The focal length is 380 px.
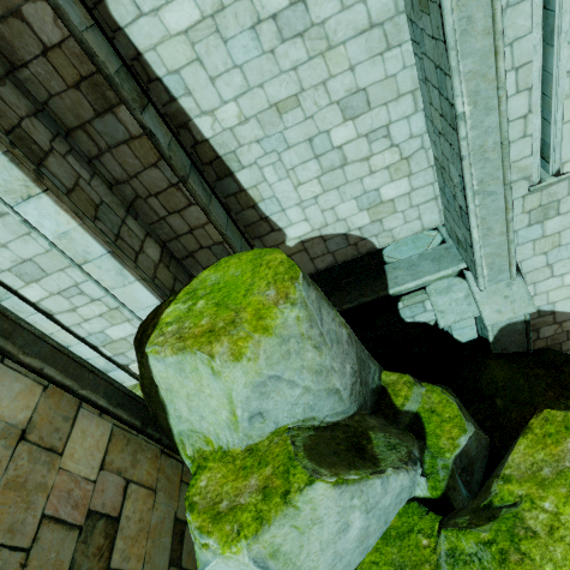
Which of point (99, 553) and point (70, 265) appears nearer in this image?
point (99, 553)

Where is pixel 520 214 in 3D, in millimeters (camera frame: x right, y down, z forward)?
(3799, -1138, 5994)

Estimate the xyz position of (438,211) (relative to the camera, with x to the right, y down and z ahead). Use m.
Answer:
(2.91, -1.38, 7.10)

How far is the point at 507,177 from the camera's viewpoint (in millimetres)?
4865

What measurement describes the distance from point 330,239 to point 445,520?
16.1 feet

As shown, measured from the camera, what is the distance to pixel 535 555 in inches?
122

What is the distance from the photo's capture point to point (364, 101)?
570cm

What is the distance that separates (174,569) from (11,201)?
4524 mm

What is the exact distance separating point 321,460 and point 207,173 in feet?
15.5

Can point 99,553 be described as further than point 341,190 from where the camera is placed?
No

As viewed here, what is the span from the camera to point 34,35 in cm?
444

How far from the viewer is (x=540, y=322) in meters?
7.50

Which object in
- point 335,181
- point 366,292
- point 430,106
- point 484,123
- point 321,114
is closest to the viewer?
point 484,123

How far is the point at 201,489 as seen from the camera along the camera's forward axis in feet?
12.3

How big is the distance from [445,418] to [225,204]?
487cm

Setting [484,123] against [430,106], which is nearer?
[484,123]

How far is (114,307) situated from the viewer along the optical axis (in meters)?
6.47

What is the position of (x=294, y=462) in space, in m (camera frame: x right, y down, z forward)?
(0.10, 1.64, 3.53)

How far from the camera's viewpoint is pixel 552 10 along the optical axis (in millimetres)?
4212

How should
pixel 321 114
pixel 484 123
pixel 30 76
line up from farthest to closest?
pixel 321 114 → pixel 30 76 → pixel 484 123

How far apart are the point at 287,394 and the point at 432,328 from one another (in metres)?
5.45

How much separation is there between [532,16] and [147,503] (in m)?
6.75

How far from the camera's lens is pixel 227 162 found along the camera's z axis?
6.28 m
